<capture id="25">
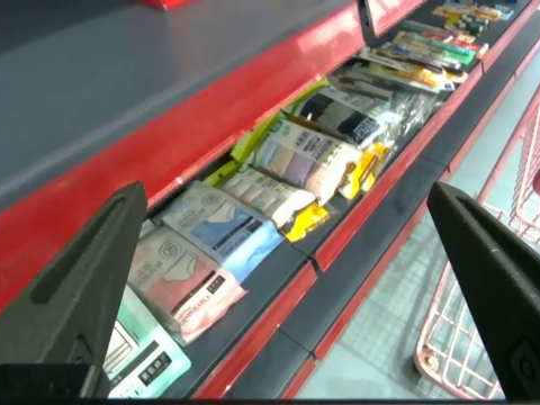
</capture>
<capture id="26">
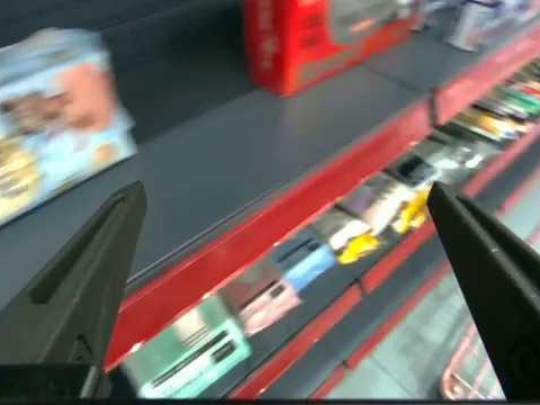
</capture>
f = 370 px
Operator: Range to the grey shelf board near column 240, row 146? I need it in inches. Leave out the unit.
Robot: 14
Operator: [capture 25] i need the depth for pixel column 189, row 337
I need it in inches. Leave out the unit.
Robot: 20
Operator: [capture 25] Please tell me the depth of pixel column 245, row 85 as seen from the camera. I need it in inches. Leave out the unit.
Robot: 9
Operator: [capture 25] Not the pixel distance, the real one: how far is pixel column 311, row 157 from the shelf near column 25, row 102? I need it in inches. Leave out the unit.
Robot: 21
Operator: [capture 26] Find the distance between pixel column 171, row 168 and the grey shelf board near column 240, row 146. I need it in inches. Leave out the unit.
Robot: 3
